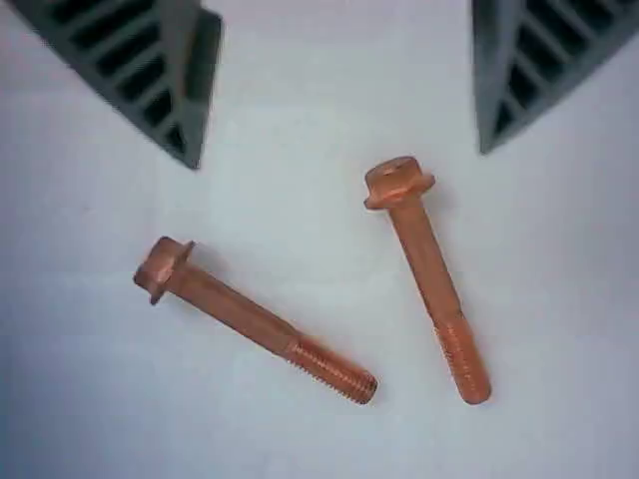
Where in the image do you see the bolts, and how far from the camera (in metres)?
(257, 320), 0.247 metres

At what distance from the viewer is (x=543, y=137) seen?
0.929 feet

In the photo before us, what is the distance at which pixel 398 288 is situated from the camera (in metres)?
0.269

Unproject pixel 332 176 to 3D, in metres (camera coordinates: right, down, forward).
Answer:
(0.015, -0.035, 0.279)

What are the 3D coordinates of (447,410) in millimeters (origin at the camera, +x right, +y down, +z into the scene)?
(79, 100, 258)

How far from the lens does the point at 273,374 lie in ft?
0.853

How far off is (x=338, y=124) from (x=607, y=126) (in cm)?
16.8

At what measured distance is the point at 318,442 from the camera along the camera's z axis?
0.833ft

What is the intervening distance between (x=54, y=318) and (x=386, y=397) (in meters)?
0.196

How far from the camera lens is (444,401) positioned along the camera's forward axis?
0.259 metres

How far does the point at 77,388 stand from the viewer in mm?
257

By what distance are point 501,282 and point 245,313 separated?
0.151m

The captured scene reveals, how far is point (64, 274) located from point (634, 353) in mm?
335

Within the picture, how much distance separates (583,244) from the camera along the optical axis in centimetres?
27.3

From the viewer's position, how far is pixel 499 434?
25.6 cm
